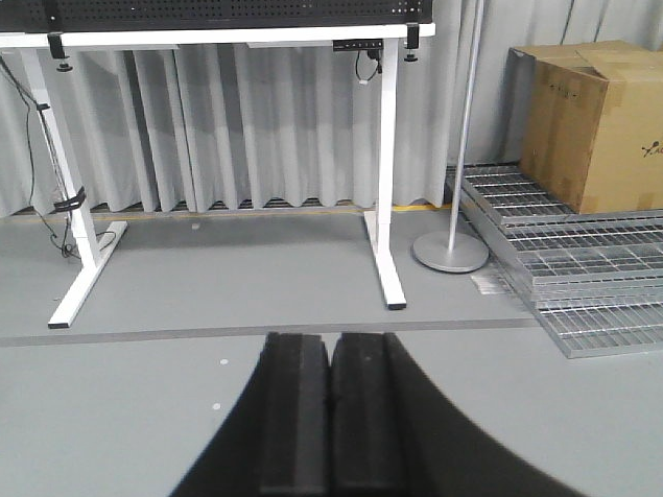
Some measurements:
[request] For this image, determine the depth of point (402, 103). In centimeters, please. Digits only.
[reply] 207.1
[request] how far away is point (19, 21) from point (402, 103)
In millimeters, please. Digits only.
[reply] 1329
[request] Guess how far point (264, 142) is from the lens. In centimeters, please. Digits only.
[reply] 215.9
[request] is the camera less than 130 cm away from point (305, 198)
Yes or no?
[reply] No.
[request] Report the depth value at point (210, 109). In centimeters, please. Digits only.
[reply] 205.8
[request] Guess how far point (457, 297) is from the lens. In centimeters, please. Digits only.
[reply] 171.8
